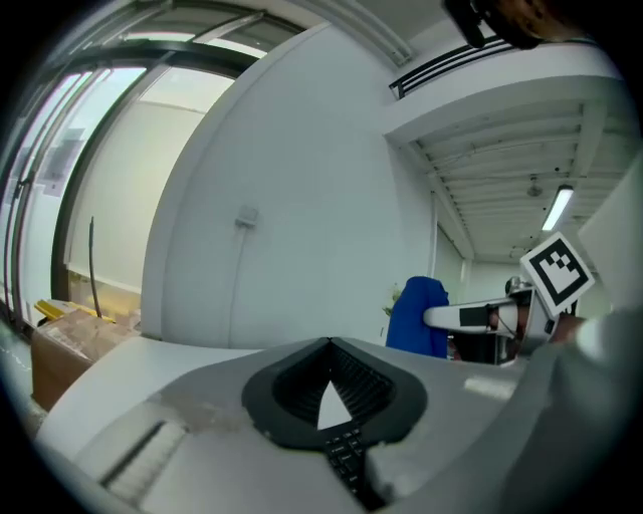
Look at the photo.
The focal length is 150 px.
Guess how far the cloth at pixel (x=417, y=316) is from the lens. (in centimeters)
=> About 16.3 centimetres.
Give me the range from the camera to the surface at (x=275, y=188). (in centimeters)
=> About 63.5 centimetres.
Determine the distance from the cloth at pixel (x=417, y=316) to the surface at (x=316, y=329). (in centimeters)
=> About 70.4 centimetres.
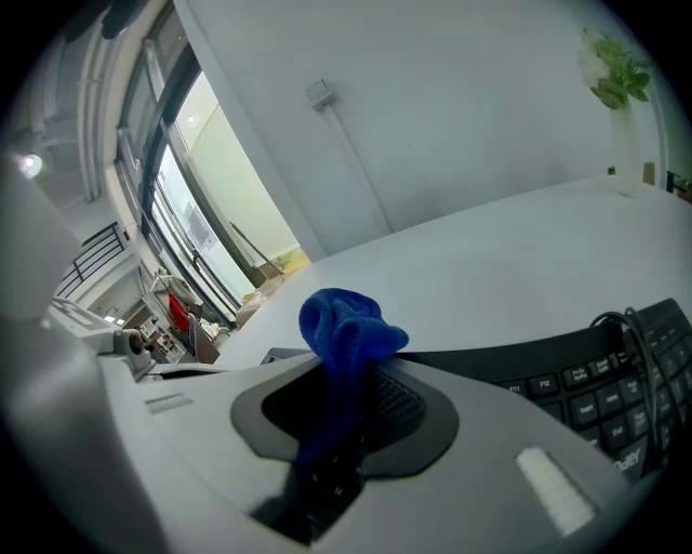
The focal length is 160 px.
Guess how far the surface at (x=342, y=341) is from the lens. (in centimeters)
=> About 9.1 centimetres.
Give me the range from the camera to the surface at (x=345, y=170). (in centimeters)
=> About 49.2 centimetres.
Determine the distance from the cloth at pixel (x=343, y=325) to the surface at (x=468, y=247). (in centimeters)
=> About 24.0 centimetres.
